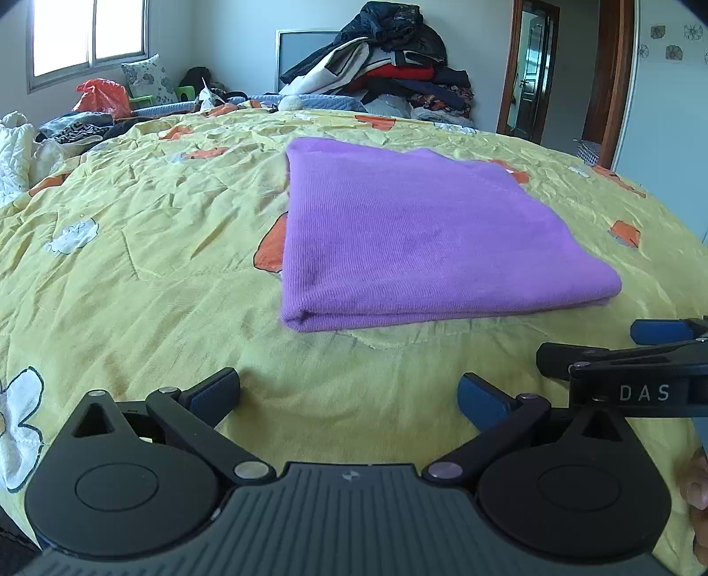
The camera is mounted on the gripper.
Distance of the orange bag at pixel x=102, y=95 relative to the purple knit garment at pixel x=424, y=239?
about 164.5cm
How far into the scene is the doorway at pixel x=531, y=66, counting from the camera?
about 293.9cm
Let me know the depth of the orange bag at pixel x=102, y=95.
about 96.7cm
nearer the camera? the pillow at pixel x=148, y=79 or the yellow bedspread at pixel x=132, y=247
the yellow bedspread
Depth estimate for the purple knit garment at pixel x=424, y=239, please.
about 22.8cm
